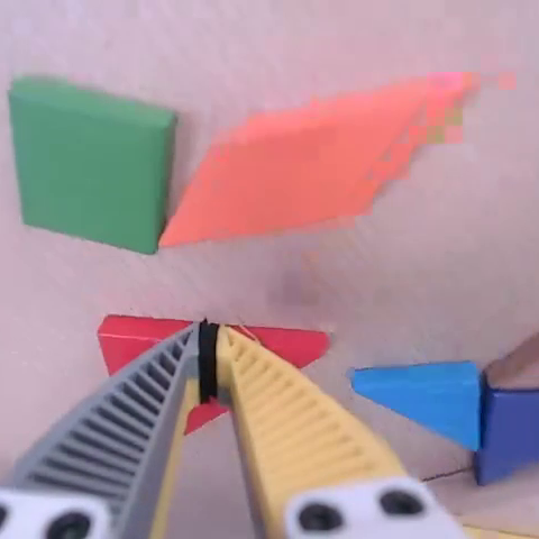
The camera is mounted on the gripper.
Question: width of the green square at (91, 163)?
A. 161 mm
B. 35 mm
C. 348 mm
D. 75 mm
Answer: B

Question: Of the light blue triangle at (421, 396) and the green square at (91, 163), which is a longer way from the camera?
A. the green square
B. the light blue triangle
Answer: B

Question: Could you estimate how far the orange parallelogram at (303, 158) is from the camera?
A. 110 mm
B. 78 mm
C. 155 mm
D. 55 mm
Answer: A

